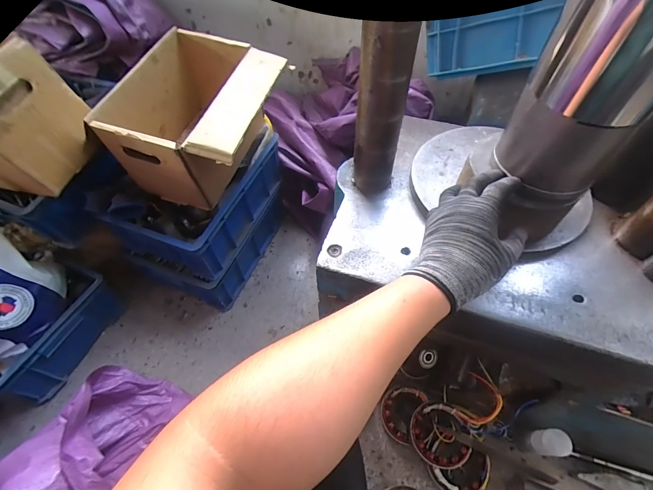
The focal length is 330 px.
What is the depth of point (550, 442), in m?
0.613
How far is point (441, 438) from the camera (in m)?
0.636
